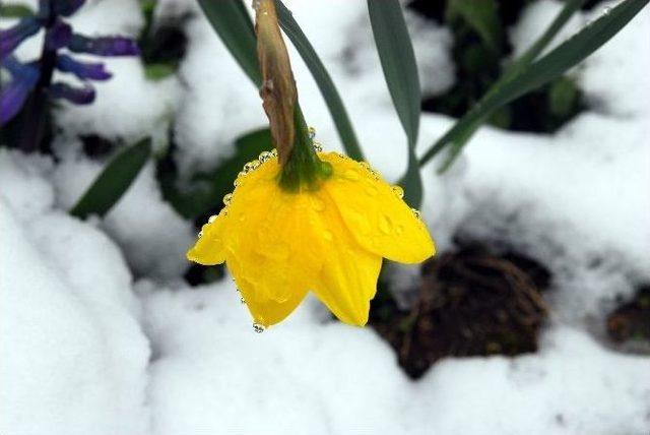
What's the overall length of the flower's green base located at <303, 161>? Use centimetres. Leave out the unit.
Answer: 2.2
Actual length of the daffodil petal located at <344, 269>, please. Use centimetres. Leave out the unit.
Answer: 3.3
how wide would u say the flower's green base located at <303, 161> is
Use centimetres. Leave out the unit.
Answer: 1.1
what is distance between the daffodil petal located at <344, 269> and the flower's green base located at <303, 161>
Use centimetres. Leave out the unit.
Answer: 3.0
